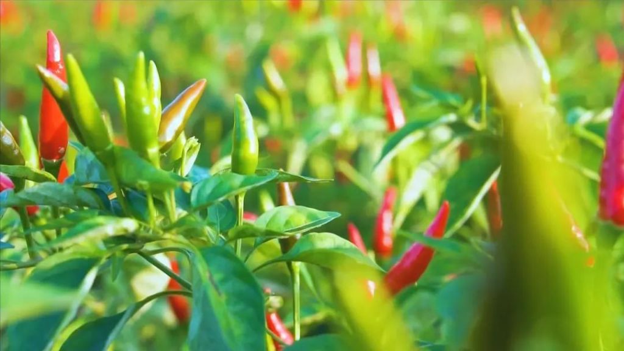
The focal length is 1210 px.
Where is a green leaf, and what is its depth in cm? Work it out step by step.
Pixel: (325, 253)
Edges: (258, 267), (381, 269)
Span in the image = √((381 - 258)² + (269 - 267)²) = 123 px
Physical span ≈ 4.9 cm
Distance from the camera = focal length × physical span / span in the image = 1210 × 4.9 / 123 = 48.2 cm
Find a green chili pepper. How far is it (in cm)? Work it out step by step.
Pixel: (141, 116)
Edges: (136, 55), (154, 166)
Span in the image = √((154 - 136)² + (166 - 55)²) = 112 px
Physical span ≈ 4.3 cm
Distance from the camera = focal length × physical span / span in the image = 1210 × 4.3 / 112 = 46.5 cm
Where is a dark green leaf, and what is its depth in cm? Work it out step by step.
Pixel: (469, 188)
Edges: (445, 234), (490, 153)
Span in the image = √((490 - 445)² + (234 - 153)²) = 93 px
Physical span ≈ 5.0 cm
Distance from the camera = focal length × physical span / span in the image = 1210 × 5.0 / 93 = 65.1 cm
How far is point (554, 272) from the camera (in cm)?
27.9
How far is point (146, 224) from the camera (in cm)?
46.2
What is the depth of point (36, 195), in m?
0.454
